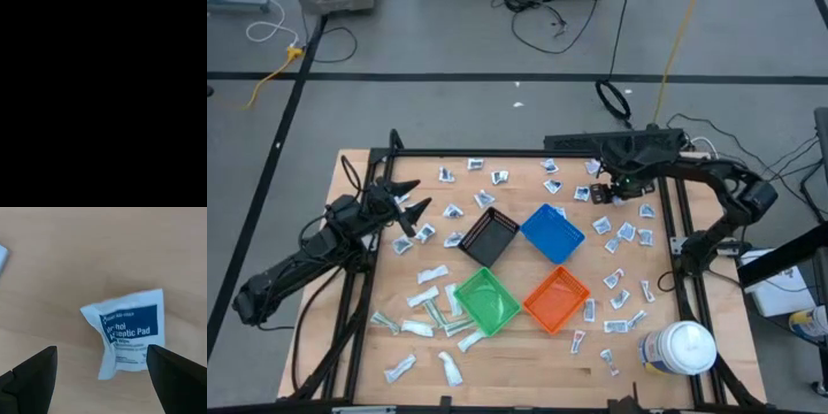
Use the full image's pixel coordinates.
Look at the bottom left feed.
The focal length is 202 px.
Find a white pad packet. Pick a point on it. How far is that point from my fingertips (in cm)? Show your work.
Where the fingertips would meet: pixel (101, 352), depth ~ 10.9 cm
White pad packet: pixel (131, 332), depth ~ 11.9 cm
Forward = object depth - fingertip depth = 11.9 - 10.9 = 1.0 cm
Right of the fingertips ~ 1.9 cm
Down from the fingertips ~ -1.0 cm
Straight-line distance = sqrt(forward**2 + right**2 + down**2) = sqrt(1.0**2 + 1.9**2 + (-1.0)**2) = 2.4 cm
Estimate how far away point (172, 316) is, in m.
0.121
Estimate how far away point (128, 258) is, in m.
0.115
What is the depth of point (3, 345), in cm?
12.9
